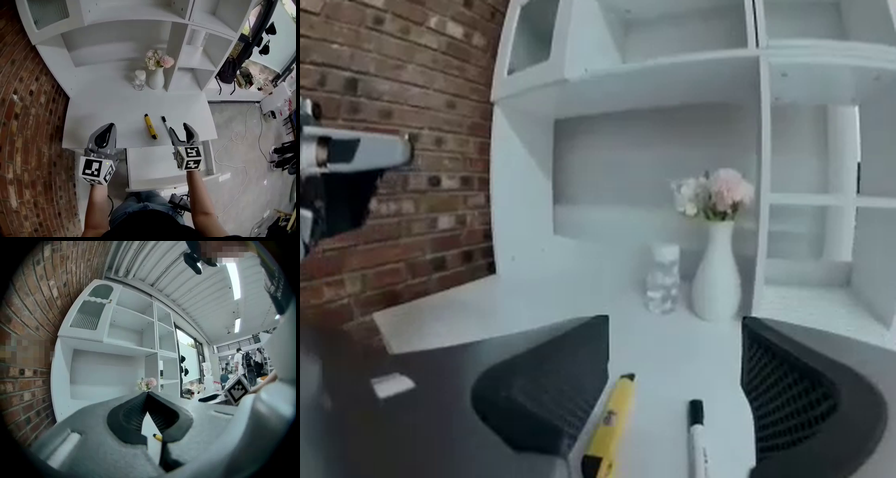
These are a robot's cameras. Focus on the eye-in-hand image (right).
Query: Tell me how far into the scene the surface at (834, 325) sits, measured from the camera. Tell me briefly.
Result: 30.1cm from the camera.
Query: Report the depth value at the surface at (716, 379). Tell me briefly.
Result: About 29.0cm from the camera.
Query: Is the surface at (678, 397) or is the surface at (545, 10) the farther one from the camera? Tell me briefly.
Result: Probably the surface at (545, 10).
